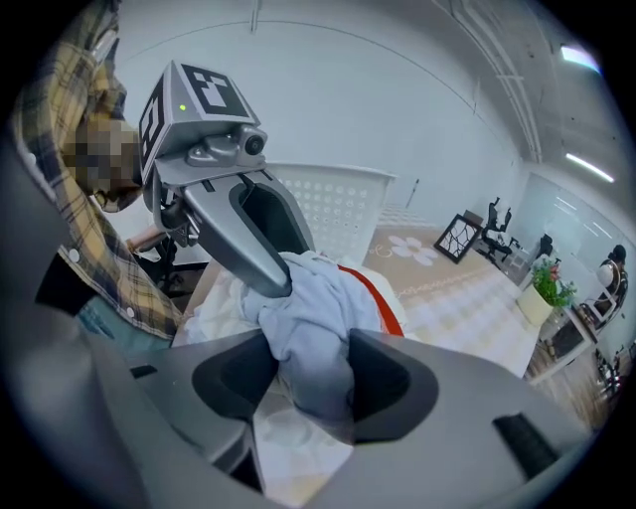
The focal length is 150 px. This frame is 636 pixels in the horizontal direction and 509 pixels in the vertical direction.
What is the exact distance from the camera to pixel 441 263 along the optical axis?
375mm

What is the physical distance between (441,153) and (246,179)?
6.627 ft

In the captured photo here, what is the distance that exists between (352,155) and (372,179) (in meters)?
1.144

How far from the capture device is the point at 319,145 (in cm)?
97.0

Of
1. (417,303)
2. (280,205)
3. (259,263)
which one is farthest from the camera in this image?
(417,303)

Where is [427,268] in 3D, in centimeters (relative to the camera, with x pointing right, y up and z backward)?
(30.2, -4.4, -35.1)

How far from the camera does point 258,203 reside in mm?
127

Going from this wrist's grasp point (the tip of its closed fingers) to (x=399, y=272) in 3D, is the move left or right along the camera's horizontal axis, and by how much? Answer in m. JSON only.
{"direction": "right", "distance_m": 0.207}

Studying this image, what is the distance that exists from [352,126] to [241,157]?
125.7 cm

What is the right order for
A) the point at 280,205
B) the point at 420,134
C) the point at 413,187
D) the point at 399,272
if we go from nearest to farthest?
the point at 280,205
the point at 399,272
the point at 420,134
the point at 413,187

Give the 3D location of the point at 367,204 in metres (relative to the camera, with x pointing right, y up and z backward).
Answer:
(0.068, 0.066, -0.193)

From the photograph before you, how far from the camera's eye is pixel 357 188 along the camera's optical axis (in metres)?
0.184

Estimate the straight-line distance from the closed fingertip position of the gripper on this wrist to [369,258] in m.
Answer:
0.300

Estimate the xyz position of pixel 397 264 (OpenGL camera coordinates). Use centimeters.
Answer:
(20.6, -3.1, -35.7)

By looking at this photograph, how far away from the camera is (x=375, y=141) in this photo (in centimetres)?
101.9

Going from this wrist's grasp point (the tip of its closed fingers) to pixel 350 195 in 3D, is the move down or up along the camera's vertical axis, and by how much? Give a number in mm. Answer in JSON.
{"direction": "up", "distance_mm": 131}

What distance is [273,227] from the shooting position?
13.7 cm

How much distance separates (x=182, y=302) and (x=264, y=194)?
165.0 centimetres

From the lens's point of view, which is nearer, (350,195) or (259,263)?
(259,263)

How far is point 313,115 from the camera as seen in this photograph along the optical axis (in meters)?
0.835

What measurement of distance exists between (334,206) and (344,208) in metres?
0.015

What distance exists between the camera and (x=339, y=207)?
0.676 ft

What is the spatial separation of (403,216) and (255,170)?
79.8 cm

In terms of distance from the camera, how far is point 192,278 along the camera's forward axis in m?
1.366

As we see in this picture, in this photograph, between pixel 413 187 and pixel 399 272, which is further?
pixel 413 187

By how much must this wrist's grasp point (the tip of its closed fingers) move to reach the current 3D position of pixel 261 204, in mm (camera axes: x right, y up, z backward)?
(-43, 97, -21)

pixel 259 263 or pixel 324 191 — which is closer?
pixel 259 263
